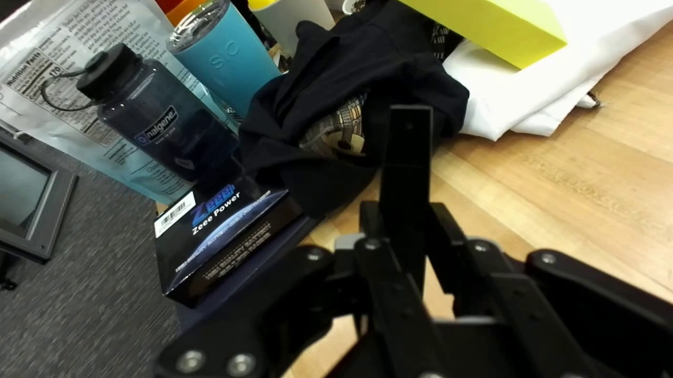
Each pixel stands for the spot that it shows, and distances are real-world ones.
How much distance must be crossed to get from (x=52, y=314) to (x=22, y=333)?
1.118 feet

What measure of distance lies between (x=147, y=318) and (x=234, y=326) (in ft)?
7.776

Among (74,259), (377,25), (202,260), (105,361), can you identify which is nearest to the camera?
(202,260)

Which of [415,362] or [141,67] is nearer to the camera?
[415,362]

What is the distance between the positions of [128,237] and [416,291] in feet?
10.175

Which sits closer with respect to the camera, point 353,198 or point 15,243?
point 353,198

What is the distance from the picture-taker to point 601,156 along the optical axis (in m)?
0.302

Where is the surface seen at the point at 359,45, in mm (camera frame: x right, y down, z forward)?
(23, -146, 392)

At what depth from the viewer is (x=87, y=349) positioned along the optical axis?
227.2 cm

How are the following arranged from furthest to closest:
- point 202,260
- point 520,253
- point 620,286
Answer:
1. point 202,260
2. point 520,253
3. point 620,286

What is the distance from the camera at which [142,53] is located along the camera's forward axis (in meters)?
0.486

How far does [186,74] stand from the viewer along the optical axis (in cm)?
53.3

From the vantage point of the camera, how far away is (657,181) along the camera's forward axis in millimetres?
272

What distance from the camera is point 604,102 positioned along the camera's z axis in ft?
1.066

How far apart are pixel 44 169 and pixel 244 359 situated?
16.214ft

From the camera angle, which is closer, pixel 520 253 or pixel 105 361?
pixel 520 253

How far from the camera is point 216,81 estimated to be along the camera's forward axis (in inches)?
17.00

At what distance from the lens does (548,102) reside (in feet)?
1.054

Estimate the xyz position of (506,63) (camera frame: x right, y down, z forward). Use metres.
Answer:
(0.156, -0.116, 0.355)

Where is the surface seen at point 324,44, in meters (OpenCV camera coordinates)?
(-0.013, -0.147, 0.391)

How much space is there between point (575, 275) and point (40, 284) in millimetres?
4001

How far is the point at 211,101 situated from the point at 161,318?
1.896m

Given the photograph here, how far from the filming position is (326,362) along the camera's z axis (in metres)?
0.333
